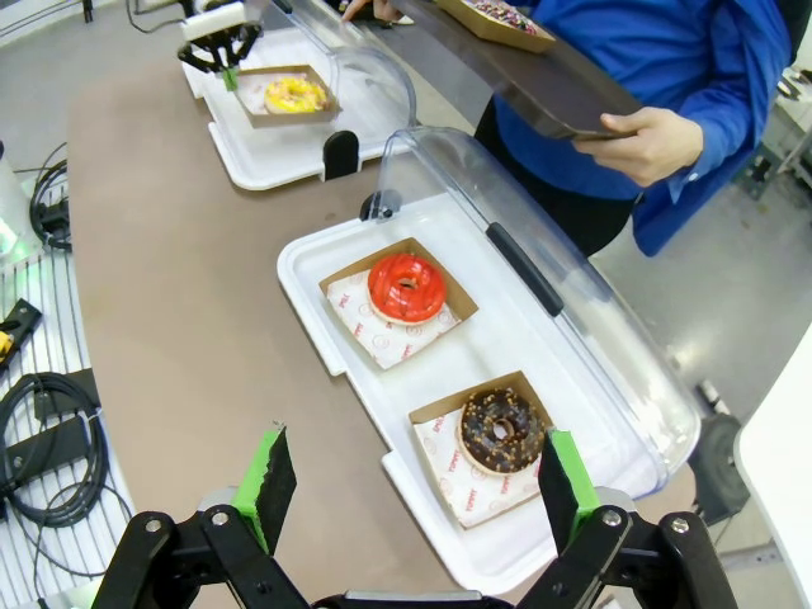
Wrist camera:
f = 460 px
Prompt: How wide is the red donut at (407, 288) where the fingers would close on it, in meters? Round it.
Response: That'd be about 0.09 m.

